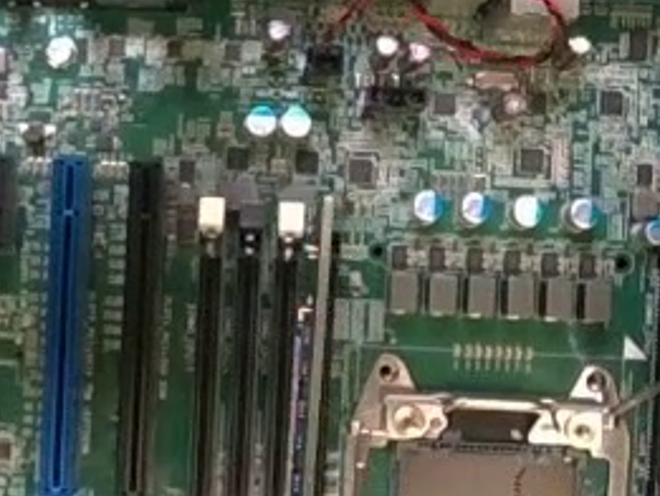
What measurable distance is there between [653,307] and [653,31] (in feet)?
0.248

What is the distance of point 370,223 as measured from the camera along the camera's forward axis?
27.8 centimetres

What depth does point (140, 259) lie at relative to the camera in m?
0.261

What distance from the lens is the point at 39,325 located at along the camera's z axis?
0.268 metres

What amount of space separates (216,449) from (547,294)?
0.098m

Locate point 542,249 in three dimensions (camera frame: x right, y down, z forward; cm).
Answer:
(5.7, 0.1, 28.2)

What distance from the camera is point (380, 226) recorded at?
278 mm

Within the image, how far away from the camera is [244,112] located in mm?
276

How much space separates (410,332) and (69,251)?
9.5cm

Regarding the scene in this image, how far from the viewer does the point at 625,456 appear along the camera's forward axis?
0.281 m

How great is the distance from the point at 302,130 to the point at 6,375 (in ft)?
0.345

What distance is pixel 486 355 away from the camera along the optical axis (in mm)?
279

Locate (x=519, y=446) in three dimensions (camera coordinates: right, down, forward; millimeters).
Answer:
(51, 54, 277)

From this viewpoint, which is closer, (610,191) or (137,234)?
(137,234)

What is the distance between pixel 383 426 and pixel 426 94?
0.293 ft

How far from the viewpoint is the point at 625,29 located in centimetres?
28.8

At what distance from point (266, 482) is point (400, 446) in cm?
3.8

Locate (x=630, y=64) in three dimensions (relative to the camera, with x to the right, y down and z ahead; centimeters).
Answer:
(8.1, -5.0, 28.7)

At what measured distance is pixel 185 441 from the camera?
270 mm
